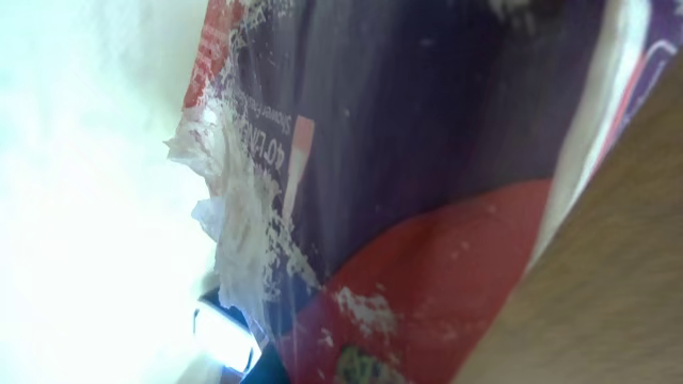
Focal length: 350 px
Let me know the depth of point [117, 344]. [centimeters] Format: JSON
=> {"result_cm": 41.4}
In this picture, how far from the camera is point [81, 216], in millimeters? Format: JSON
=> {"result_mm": 265}
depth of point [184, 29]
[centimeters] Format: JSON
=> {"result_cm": 22.5}
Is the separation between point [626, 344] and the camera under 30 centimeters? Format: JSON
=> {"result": true}
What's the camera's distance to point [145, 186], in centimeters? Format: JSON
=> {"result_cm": 28.8}
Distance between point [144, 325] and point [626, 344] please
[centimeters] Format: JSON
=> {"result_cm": 47.2}
